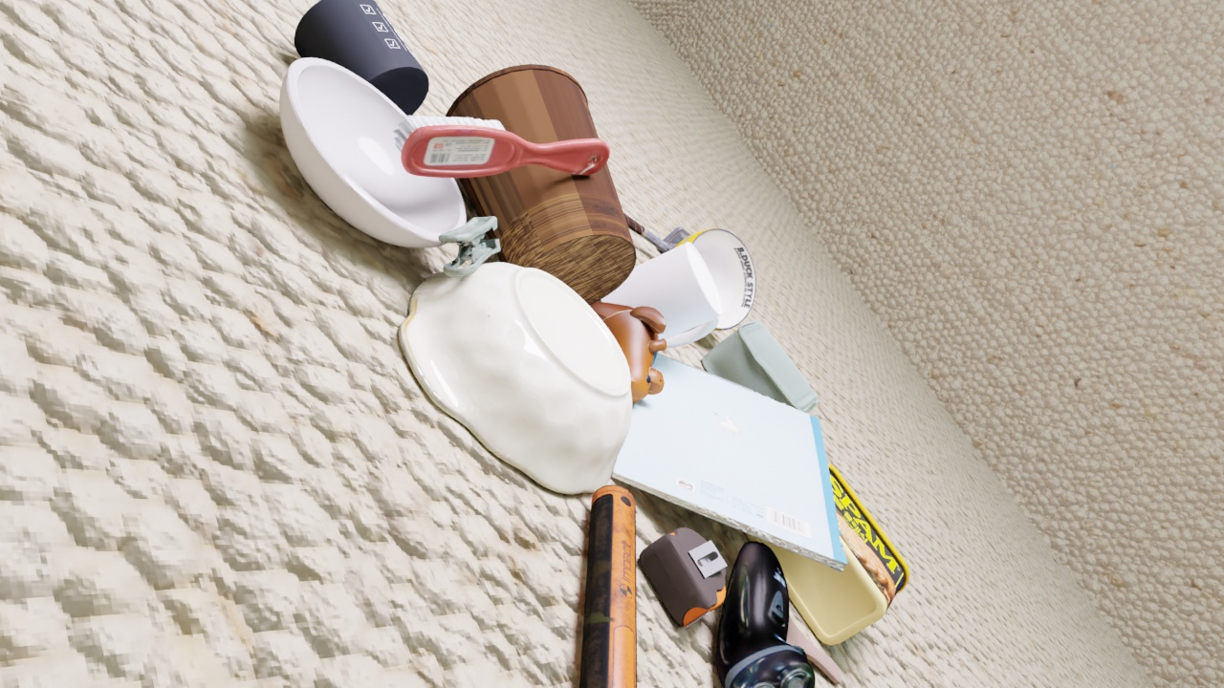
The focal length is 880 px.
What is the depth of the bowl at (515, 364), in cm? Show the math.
Edge pixels: (418, 286), (618, 455)
Real size ≈ 17.9 cm
Size in the image = √((618 − 418)² + (455 − 286)²) = 262 px
Depth = focal length × real size / size in the image = 880 × 17.9 / 262 = 60.1 cm
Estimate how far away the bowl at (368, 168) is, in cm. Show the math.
Edge pixels: (291, 64), (433, 247)
Real size ≈ 15.5 cm
Size in the image = √((433 − 291)² + (247 − 64)²) = 232 px
Depth = focal length × real size / size in the image = 880 × 15.5 / 232 = 58.8 cm
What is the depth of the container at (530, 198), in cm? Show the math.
Edge pixels: (514, 66), (591, 303)
Real size ≈ 20.6 cm
Size in the image = √((591 − 514)² + (303 − 66)²) = 249 px
Depth = focal length × real size / size in the image = 880 × 20.6 / 249 = 72.8 cm
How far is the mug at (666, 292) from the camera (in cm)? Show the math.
Edge pixels: (627, 305), (692, 243)
Real size ≈ 8.5 cm
Size in the image = √((692 − 627)² + (305 − 243)²) = 90 px
Depth = focal length × real size / size in the image = 880 × 8.5 / 90 = 83.1 cm
